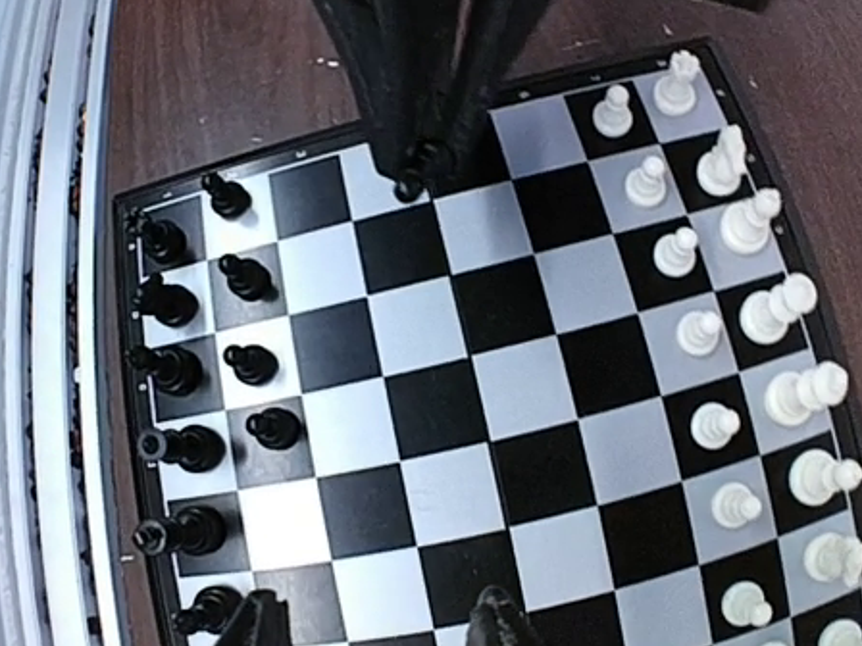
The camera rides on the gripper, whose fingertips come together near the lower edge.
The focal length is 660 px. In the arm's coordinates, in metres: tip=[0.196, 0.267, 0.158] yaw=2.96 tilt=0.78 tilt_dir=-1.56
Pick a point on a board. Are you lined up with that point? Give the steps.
Board: at (485, 377)
Where the gripper would land if lowered vertically: (445, 549)
Offset right in the picture ≈ 0.016 m
Offset up in the picture ≈ 0.061 m
Picture right, in the arm's axes = (cos(yaw), sin(yaw)) = (cos(2.96), sin(2.96)) = (-0.984, 0.181)
Picture up, in the arm's axes = (-sin(yaw), cos(yaw)) = (-0.181, -0.984)
Move = offset right · picture right + offset up · picture up = 0.016 · (-0.984, 0.181) + 0.061 · (-0.181, -0.984) = (-0.027, -0.057) m
Target = tip + move = (0.196, 0.267) + (-0.027, -0.057) = (0.169, 0.210) m
Length of the move = √((-0.027)² + (-0.057)²) = 0.063 m
Lined up (within 0.02 m)? 0.063 ≥ 0.02, so no
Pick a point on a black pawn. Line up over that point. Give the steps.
Black pawn: at (276, 427)
Where the gripper would land if lowered vertically: (445, 549)
Offset right in the picture ≈ -0.059 m
Offset up in the picture ≈ 0.045 m
Picture right, in the arm's axes = (cos(yaw), sin(yaw)) = (cos(2.96), sin(2.96)) = (-0.984, 0.181)
Picture up, in the arm's axes = (-sin(yaw), cos(yaw)) = (-0.181, -0.984)
Move = offset right · picture right + offset up · picture up = -0.059 · (-0.984, 0.181) + 0.045 · (-0.181, -0.984) = (0.050, -0.055) m
Target = tip + move = (0.196, 0.267) + (0.050, -0.055) = (0.246, 0.212) m
Length of the move = √(0.050² + (-0.055)²) = 0.074 m
Lined up before moving (within 0.02 m)? 0.074 ≥ 0.02, so no
